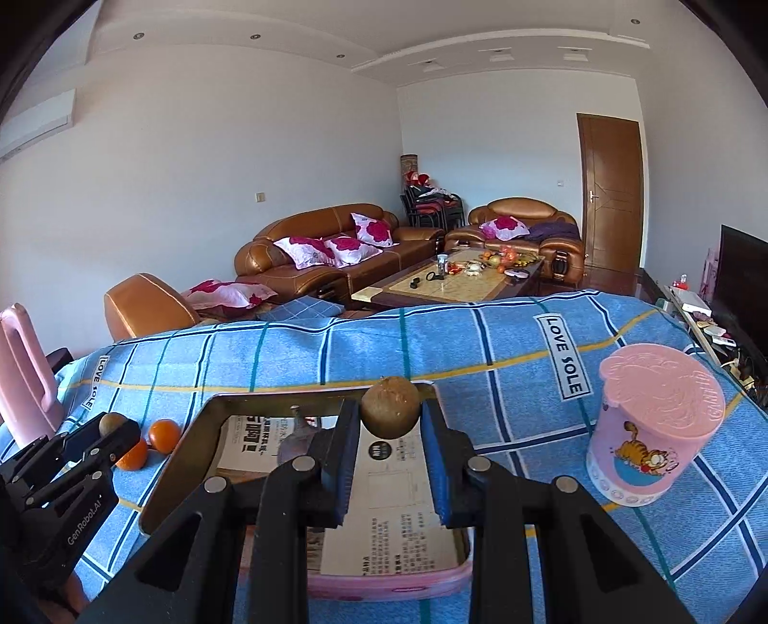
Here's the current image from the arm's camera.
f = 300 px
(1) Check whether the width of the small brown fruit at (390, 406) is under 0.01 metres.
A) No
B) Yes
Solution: A
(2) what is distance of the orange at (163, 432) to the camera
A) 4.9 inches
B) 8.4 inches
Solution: B
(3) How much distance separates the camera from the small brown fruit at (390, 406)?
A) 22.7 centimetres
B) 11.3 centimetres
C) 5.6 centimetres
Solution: B
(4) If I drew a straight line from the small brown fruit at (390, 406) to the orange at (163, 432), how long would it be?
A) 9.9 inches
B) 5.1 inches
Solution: A
